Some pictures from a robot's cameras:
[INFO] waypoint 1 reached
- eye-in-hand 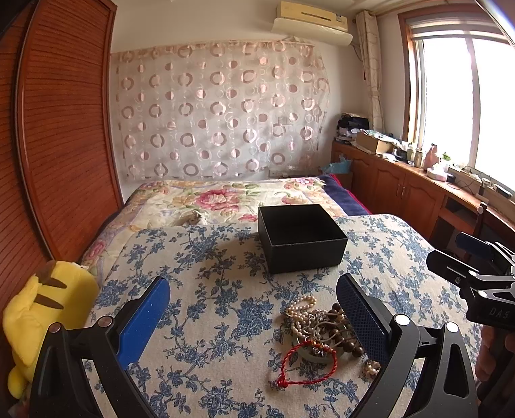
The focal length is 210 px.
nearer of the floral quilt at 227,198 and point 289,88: the floral quilt at 227,198
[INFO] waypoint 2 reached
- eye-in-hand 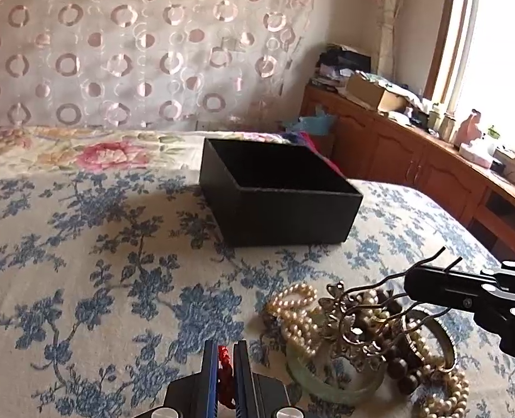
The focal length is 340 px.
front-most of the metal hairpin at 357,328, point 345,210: the metal hairpin at 357,328
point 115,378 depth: 15.6 cm
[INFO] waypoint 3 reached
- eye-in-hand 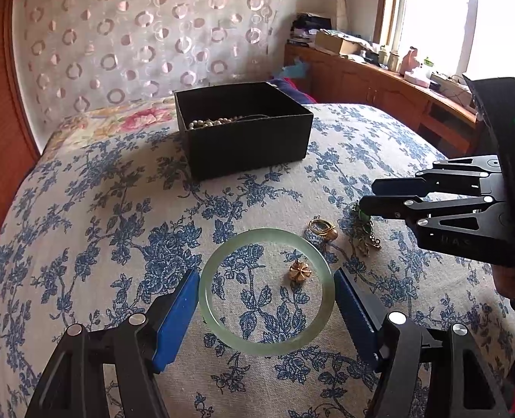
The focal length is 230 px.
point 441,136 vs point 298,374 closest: point 298,374
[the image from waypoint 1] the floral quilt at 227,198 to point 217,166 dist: 98.9 cm
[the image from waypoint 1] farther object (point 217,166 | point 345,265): point 217,166
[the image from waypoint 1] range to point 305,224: 42.2 cm
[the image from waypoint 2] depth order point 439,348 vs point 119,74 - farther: point 119,74
